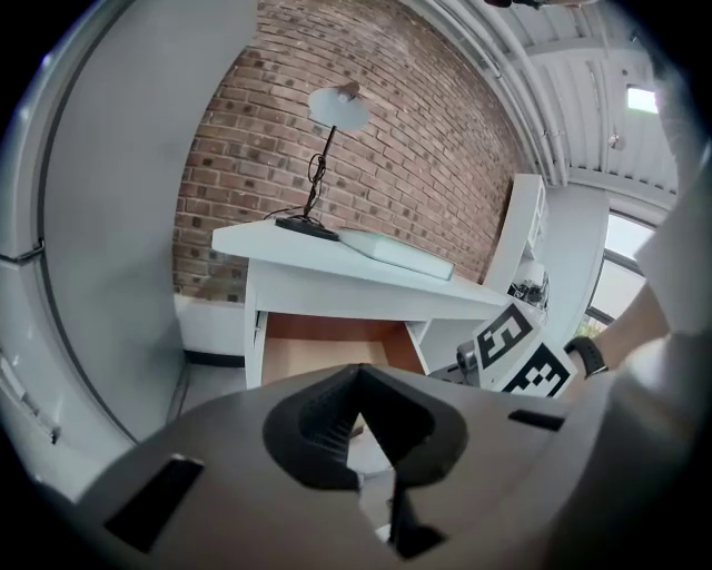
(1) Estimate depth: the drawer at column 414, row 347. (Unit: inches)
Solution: Maybe 12.3 in.
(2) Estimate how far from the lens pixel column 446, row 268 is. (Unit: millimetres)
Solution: The camera is 268 mm from pixel column 446, row 268.
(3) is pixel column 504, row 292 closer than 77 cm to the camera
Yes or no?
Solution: No
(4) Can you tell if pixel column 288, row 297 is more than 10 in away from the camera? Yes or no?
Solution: No
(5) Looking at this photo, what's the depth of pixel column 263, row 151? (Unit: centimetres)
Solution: Pixel column 263, row 151 sits about 47.2 cm away.
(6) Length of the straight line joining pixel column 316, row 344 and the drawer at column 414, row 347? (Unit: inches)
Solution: About 7.7 in, straight-line.
